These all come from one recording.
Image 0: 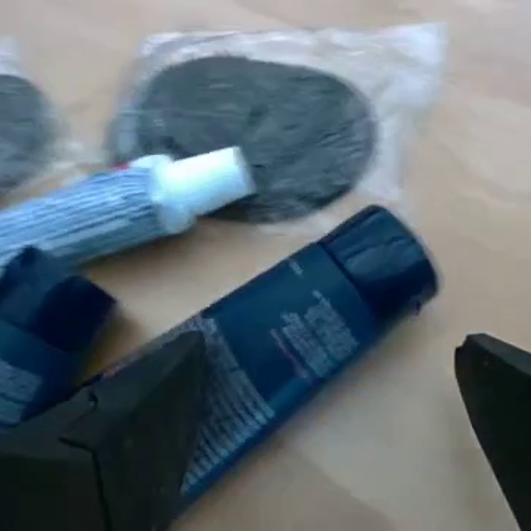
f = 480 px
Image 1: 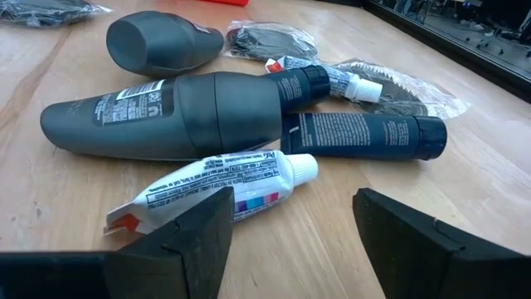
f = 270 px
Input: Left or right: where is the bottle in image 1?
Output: right
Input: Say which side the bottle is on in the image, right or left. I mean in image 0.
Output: left
